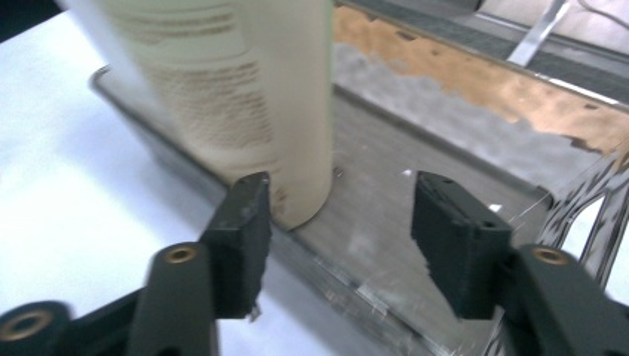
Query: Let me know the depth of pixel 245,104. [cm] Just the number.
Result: 11
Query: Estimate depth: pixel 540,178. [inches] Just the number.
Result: 8
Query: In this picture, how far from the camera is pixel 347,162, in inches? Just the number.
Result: 9
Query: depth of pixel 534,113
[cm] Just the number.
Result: 19
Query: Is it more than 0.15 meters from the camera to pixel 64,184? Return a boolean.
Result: true
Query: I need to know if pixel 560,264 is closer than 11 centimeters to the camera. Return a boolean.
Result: true
